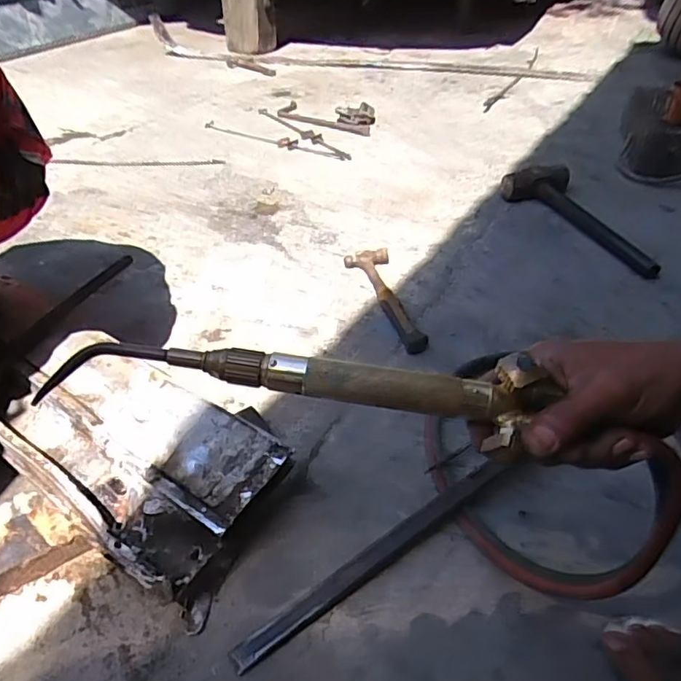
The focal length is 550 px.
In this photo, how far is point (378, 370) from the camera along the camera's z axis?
363 mm

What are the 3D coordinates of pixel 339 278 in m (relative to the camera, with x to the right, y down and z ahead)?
(-0.004, -0.120, 1.112)

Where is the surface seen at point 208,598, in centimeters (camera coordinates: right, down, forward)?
(-14.5, 28.2, 57.7)

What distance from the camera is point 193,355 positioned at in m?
0.37

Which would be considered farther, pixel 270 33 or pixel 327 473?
pixel 270 33

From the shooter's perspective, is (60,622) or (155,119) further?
(155,119)

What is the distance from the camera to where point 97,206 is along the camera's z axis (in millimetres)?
1378

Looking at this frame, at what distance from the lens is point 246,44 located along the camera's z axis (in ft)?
8.42

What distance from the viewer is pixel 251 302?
1044mm

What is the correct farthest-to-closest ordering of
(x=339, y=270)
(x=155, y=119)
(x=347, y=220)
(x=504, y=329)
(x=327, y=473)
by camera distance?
(x=155, y=119), (x=347, y=220), (x=339, y=270), (x=504, y=329), (x=327, y=473)

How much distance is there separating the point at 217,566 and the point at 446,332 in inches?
21.84

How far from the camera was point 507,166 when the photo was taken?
5.295ft

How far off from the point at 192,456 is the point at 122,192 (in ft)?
3.44

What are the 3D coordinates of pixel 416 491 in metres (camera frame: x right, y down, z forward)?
(0.097, 0.195, 0.700)

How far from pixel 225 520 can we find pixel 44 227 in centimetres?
104.3

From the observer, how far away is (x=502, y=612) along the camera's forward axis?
580mm

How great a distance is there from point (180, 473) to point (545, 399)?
0.42 meters

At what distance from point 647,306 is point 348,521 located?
2.337ft

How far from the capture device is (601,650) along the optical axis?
540 mm

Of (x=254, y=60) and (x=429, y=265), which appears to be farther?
(x=254, y=60)

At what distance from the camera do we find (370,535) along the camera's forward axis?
650 millimetres

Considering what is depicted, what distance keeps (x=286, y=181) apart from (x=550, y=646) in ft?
4.00

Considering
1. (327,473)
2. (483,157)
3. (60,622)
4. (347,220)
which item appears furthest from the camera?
(483,157)
